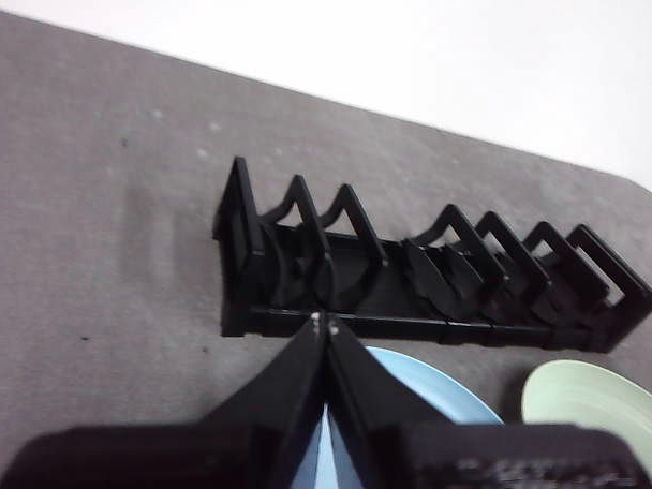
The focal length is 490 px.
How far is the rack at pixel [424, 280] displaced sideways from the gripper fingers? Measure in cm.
9.1 centimetres right.
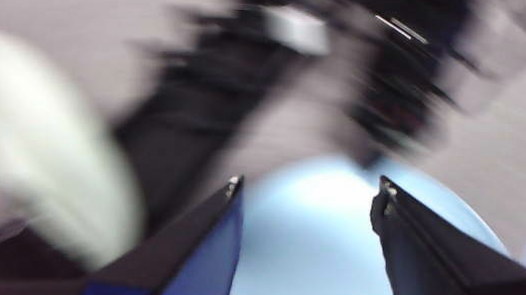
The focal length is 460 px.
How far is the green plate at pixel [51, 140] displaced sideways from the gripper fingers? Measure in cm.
18.8 centimetres left.
